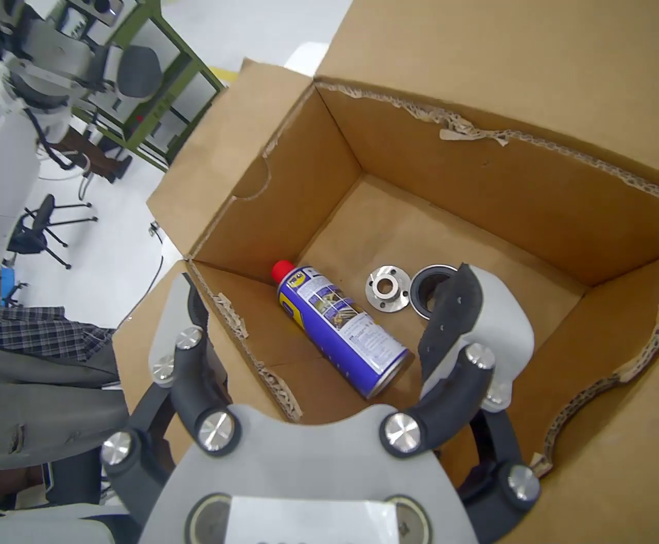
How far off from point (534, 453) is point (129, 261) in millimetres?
2379

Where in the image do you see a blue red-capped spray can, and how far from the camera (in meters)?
[340, 329], 0.250 meters

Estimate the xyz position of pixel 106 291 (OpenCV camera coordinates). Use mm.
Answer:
(-1702, 215, 1870)

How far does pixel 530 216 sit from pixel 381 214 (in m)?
0.172

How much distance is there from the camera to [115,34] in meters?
1.007

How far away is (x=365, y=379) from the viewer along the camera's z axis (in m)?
0.228

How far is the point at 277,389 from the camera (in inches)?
6.83

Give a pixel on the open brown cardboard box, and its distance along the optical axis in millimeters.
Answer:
(463, 170), 200 millimeters

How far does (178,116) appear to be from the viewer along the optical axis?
165.5 cm

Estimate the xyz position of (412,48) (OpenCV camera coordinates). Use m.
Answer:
(0.069, -0.165, 0.175)

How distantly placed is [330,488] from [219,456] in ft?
0.082

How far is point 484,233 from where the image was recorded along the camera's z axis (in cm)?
26.7

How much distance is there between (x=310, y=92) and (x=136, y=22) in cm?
153.1

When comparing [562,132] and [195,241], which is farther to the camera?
[195,241]

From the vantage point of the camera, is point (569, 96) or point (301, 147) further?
point (301, 147)

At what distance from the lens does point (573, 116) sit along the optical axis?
11.6cm

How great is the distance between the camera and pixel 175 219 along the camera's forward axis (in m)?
0.277

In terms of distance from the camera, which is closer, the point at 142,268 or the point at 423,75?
the point at 423,75

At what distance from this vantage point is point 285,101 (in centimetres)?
24.4
